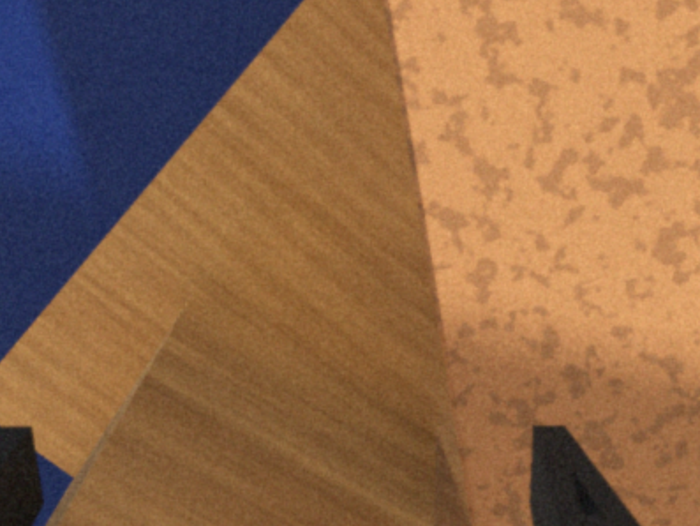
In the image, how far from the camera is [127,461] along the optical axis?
12.8 centimetres

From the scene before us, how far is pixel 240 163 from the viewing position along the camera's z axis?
0.536 feet

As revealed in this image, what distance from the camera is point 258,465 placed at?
0.142 metres

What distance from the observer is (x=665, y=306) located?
137 mm

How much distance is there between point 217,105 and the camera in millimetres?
160

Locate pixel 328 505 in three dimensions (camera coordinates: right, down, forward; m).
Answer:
(-0.003, 0.034, 0.144)

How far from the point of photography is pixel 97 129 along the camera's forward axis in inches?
6.46

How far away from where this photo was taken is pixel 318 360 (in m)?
0.176

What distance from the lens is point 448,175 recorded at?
13.2cm

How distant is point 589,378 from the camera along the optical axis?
0.142 meters
